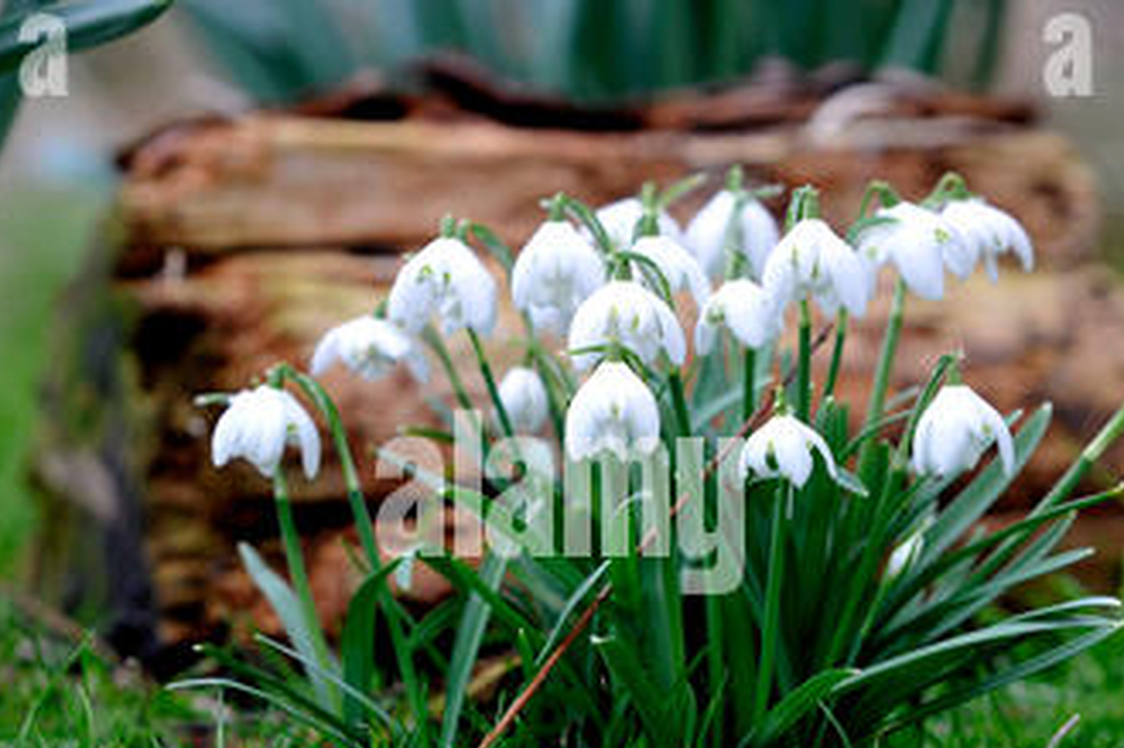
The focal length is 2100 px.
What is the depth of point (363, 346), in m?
0.528
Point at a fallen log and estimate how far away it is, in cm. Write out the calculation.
Pixel: (384, 192)
Endpoints: (46, 387), (1091, 192)
Span in pixels = sqrt((1091 - 46)^2 + (387 - 192)^2) = 1063 px
Real span ≈ 37.7 cm
Depth = focal length * real span / span in pixels = 2100 * 37.7 / 1063 = 74.5 cm
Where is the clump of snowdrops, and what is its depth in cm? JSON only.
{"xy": [695, 490], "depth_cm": 51.0}
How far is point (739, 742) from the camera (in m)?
0.524
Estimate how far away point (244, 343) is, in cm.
70.4
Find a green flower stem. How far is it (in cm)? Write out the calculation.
Pixel: (367, 537)
Endpoints: (292, 370), (425, 715)
Span in pixels = sqrt((425 - 292)^2 + (715 - 370)^2) = 370 px
Real span ≈ 9.5 cm
Depth = focal length * real span / span in pixels = 2100 * 9.5 / 370 = 53.9 cm
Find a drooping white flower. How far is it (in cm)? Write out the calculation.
Pixel: (370, 350)
Endpoints: (319, 343), (428, 360)
Span in pixels = sqrt((428 - 319)^2 + (360 - 343)^2) = 110 px
Real span ≈ 2.8 cm
Depth = focal length * real span / span in pixels = 2100 * 2.8 / 110 = 53.5 cm
